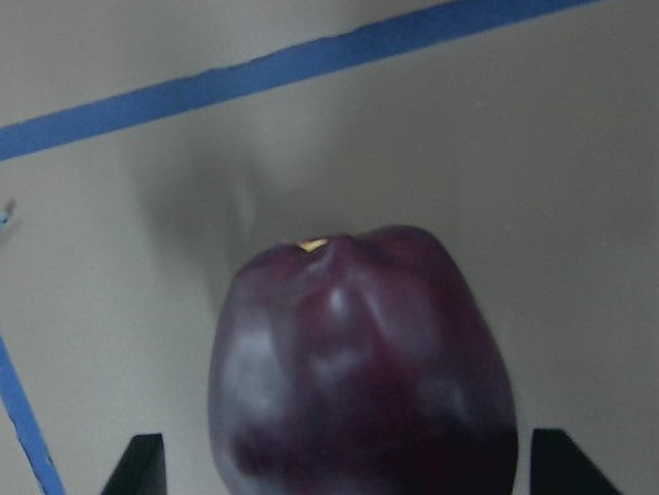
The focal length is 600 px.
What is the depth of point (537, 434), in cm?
14.0
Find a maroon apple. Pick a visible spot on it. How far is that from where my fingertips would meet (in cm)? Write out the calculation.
Where the fingertips would meet: at (343, 444), depth ≈ 16.0 cm
Maroon apple: at (361, 414), depth ≈ 13.0 cm
Ahead = object depth - fingertip depth = 13.0 - 16.0 = -3.0 cm
Right of the fingertips ≈ 0.2 cm
Down from the fingertips ≈ -1.8 cm
Straight-line distance = √(ahead² + right² + down²) = √((-3.0)² + 0.2² + (-1.8)²) = 3.5 cm
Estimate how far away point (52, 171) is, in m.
0.188
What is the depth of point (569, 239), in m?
0.175
